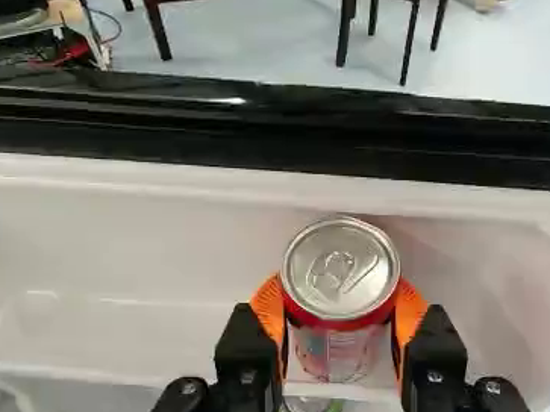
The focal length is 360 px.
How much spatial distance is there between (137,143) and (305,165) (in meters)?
0.071

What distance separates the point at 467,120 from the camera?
13.2 centimetres

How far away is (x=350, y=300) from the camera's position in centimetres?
15.1

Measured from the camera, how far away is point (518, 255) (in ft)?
0.530

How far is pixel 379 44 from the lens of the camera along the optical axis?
1.969m

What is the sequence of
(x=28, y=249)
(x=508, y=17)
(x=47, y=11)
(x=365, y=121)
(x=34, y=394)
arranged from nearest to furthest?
1. (x=365, y=121)
2. (x=28, y=249)
3. (x=34, y=394)
4. (x=47, y=11)
5. (x=508, y=17)

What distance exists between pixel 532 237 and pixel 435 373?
8.7 cm

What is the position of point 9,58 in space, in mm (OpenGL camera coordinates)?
(-856, 482, -1397)

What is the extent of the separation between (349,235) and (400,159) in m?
0.042

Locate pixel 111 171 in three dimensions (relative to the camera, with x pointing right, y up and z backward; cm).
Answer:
(-7.0, 1.4, -17.8)

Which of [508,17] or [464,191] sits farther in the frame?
[508,17]

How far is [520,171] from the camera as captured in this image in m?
0.140

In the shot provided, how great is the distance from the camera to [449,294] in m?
0.205

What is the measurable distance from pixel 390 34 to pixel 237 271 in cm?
220.4

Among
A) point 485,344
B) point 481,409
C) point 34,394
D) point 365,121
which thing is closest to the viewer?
point 481,409

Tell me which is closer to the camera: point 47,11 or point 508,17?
point 47,11

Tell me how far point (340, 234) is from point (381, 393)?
0.108 meters

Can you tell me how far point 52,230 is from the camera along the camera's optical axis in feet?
0.754

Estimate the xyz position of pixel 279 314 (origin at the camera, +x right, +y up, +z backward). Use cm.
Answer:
(0.2, -4.8, -16.0)

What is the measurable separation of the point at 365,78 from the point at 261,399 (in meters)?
1.802

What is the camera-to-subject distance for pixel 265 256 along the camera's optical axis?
0.219 m

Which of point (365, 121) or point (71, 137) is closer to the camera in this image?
point (365, 121)

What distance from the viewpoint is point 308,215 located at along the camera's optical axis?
187 millimetres
